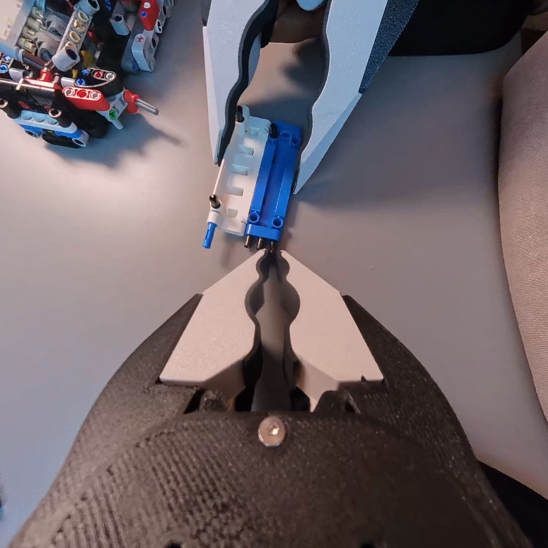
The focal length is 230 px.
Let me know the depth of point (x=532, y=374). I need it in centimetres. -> 14.7 centimeters or so.
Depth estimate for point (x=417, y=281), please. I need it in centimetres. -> Its depth is about 15.8 centimeters.
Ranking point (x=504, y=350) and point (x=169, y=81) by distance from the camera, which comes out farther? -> It would be point (x=169, y=81).
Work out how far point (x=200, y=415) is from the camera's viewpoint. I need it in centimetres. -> Looks like 5.3 centimeters.
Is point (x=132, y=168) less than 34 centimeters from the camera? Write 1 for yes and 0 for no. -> 1
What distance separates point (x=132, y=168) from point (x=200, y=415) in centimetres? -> Estimated: 17.6 centimeters.
